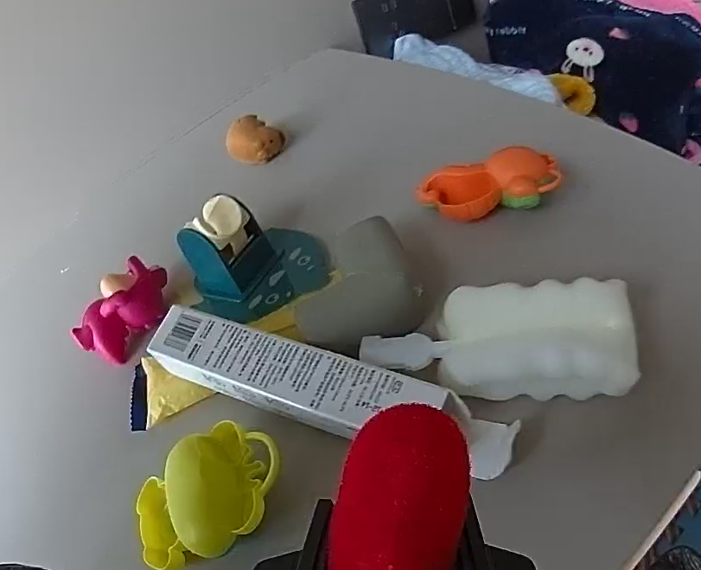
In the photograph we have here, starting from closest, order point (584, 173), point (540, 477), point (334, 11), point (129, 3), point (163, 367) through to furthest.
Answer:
point (540, 477)
point (163, 367)
point (584, 173)
point (129, 3)
point (334, 11)

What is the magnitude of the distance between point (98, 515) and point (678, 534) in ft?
2.998

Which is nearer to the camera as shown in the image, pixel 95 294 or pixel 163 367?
pixel 163 367

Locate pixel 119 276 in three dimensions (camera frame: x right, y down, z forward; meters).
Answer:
(-0.139, -0.010, 0.300)

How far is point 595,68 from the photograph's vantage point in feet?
1.508

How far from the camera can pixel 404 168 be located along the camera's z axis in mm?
342

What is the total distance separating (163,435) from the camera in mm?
255

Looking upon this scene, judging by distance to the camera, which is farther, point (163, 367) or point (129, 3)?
point (129, 3)

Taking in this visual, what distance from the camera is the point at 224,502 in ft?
0.629

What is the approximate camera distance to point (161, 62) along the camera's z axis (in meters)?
0.448

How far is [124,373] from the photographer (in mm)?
296

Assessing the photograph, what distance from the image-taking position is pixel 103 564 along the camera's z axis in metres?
0.215

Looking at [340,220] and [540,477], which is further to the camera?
[340,220]

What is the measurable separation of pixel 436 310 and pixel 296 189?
0.154m

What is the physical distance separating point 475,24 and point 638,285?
525mm

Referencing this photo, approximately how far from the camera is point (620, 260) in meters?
0.244

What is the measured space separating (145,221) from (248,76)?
200 mm

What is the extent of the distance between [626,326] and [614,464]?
0.056 meters

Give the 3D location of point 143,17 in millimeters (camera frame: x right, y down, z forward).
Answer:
(-189, -250, 415)

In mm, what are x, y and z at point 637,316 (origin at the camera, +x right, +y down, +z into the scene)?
(132, 10, 220)

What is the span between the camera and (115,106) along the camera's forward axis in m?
0.440

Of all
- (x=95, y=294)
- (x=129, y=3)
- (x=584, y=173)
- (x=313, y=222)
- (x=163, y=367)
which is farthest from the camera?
(x=129, y=3)

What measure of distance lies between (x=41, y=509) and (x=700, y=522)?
0.976m
